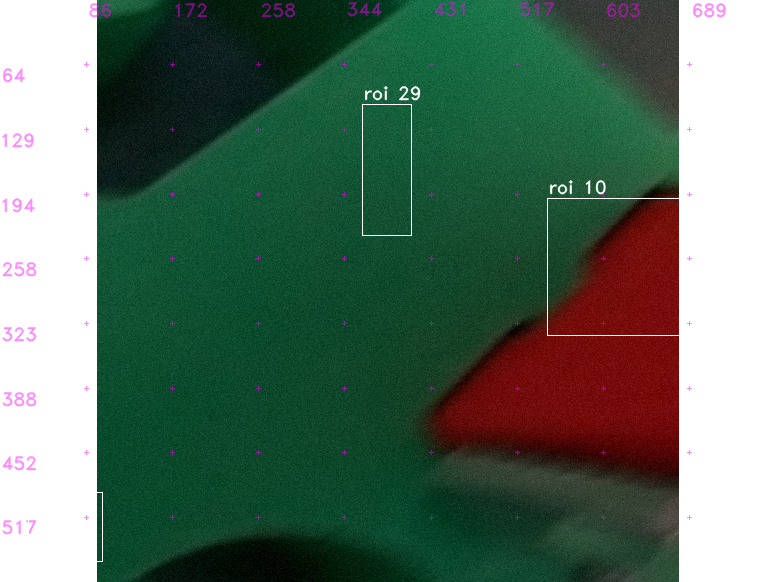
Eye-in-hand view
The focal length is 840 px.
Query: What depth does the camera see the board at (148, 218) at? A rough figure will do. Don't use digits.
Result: Thirteen centimetres.
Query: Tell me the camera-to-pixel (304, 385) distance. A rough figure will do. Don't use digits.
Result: Thirteen centimetres.
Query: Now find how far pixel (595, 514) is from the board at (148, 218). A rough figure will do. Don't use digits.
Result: Seven centimetres.
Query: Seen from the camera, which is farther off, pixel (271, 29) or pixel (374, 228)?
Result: Pixel (271, 29).
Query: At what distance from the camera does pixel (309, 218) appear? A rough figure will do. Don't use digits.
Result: Fourteen centimetres.
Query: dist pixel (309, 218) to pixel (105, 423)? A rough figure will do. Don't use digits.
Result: Four centimetres.
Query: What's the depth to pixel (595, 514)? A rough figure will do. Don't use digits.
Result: Eleven centimetres.
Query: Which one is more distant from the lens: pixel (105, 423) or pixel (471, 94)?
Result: Pixel (471, 94).
